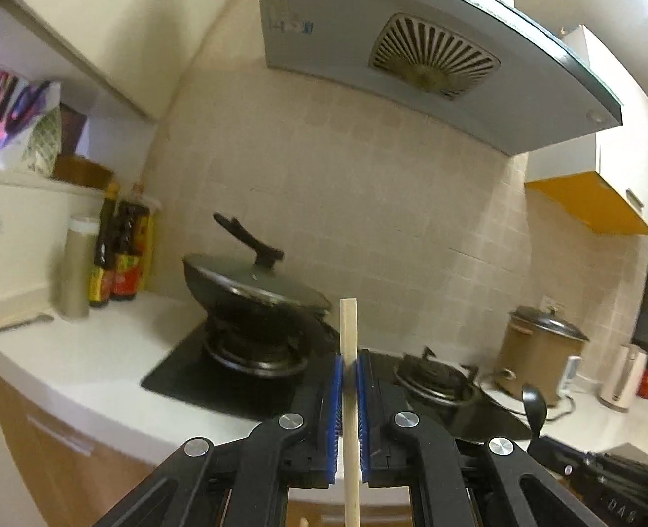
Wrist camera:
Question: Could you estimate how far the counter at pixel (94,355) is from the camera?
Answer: 36.9 centimeters

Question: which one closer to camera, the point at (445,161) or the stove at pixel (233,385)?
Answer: the stove at pixel (233,385)

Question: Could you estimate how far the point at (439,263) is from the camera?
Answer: 90.6 centimeters

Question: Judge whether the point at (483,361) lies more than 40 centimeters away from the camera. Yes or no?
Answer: yes

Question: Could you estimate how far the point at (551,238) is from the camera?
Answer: 93.9 centimeters

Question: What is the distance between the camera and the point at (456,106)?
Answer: 79.6 centimeters

